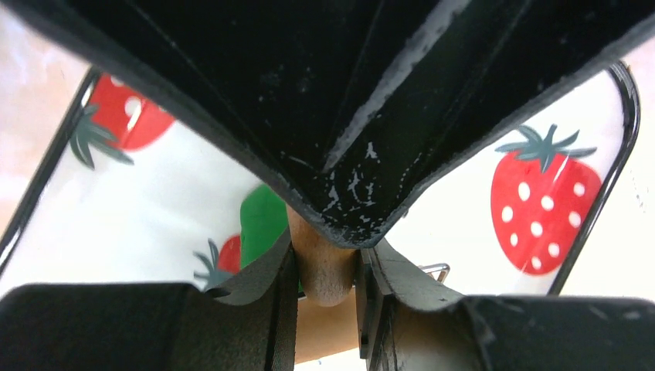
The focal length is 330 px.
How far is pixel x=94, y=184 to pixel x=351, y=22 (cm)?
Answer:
About 17.9 cm, straight-line.
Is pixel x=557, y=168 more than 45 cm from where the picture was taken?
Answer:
No.
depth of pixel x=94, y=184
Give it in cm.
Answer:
Somewhere near 17.0 cm.
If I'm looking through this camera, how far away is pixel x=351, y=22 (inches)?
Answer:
About 1.7 in from the camera.
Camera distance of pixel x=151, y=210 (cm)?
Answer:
Approximately 17.3 cm.
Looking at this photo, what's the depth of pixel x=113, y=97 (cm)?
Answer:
It's 16.9 cm away.
